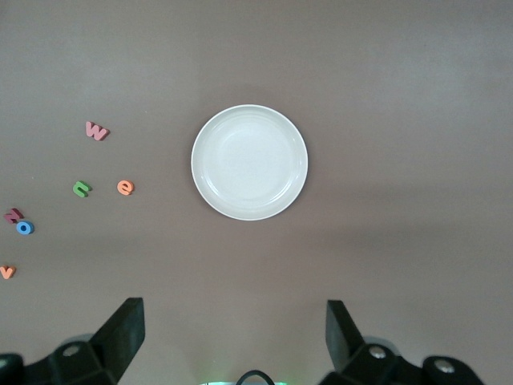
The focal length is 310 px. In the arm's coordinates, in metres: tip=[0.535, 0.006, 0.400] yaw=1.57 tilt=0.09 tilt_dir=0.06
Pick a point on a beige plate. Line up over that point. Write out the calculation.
Beige plate: pixel (249, 162)
Spot straight below the gripper: (248, 180)
Error right in the picture: about 0.002 m
Error up in the picture: about 0.033 m
Picture right, in the arm's axes = (cos(yaw), sin(yaw)) = (cos(1.57), sin(1.57)) = (0.001, 1.000)
Picture up, in the arm's axes = (-sin(yaw), cos(yaw)) = (-1.000, 0.001)
Move = error right * picture right + error up * picture up = 0.002 * (0.001, 1.000) + 0.033 * (-1.000, 0.001) = (-0.033, 0.002) m
Target = tip + move = (0.535, 0.006) + (-0.033, 0.002) = (0.502, 0.008) m
Distance to move = sqrt((-0.033)^2 + 0.002^2) = 0.033 m
Lined up before moving (within 0.02 m)? 0.033 >= 0.02, so no
